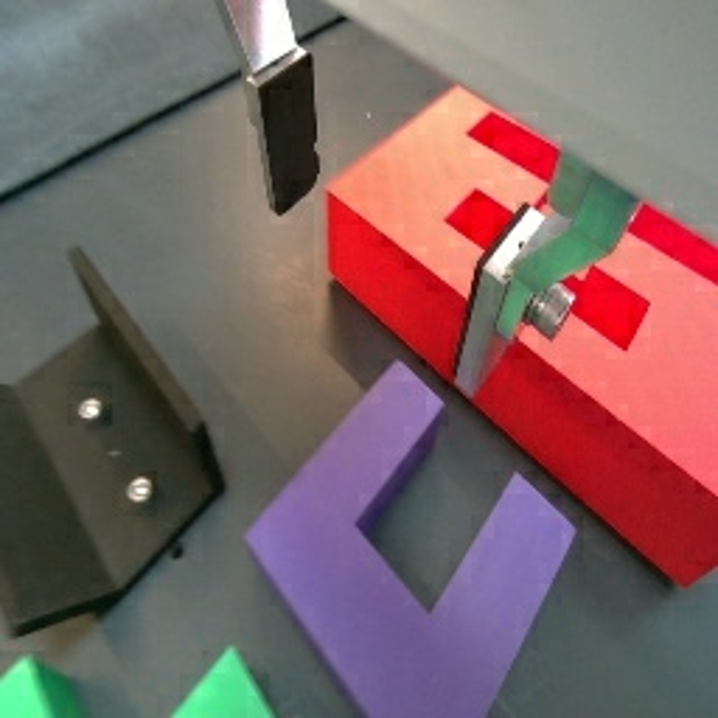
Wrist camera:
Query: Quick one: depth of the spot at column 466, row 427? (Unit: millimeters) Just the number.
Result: 242
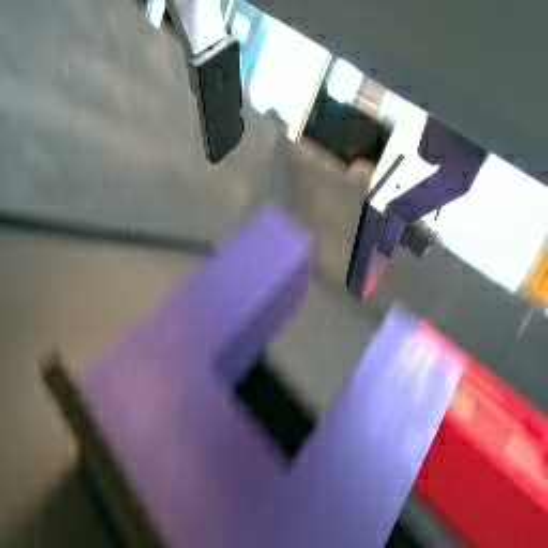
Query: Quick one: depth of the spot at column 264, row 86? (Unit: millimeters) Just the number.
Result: 2572
